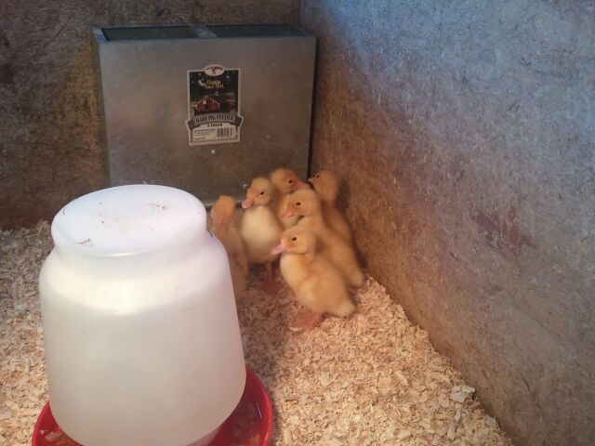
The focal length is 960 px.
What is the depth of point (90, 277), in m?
0.914
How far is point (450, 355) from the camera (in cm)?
119.7
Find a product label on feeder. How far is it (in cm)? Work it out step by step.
Position in the image: (214, 105)
Edges: (212, 143), (215, 64)
Size in pixels = sqrt((215 - 212)**2 + (143 - 64)**2) = 79 px
Physical size ~ 11.3 cm
Depth = focal length * physical size / size in pixels = 960 * 11.3 / 79 = 137.3 cm
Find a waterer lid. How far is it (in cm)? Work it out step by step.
Position in the image: (128, 219)
Edges: (52, 229), (204, 212)
Size in pixels = sqrt((204 - 52)**2 + (229 - 212)**2) = 153 px
Physical size ~ 15.0 cm
Depth = focal length * physical size / size in pixels = 960 * 15.0 / 153 = 94.1 cm
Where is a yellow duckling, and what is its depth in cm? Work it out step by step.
Position in the image: (261, 226)
Edges: (257, 177), (267, 290)
Size in pixels = sqrt((267 - 257)**2 + (290 - 177)**2) = 113 px
Physical size ~ 15.3 cm
Depth = focal length * physical size / size in pixels = 960 * 15.3 / 113 = 130.0 cm
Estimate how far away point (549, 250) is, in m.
1.014
